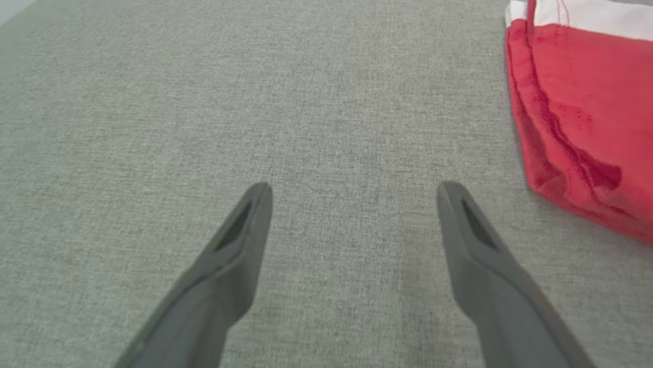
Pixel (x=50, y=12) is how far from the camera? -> 31.3 centimeters
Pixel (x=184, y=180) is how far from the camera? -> 18.2 centimeters
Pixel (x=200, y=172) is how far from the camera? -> 18.4 centimeters
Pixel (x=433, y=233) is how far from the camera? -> 15.7 centimeters
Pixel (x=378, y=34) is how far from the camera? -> 24.5 centimeters
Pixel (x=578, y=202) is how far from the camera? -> 13.8 centimeters
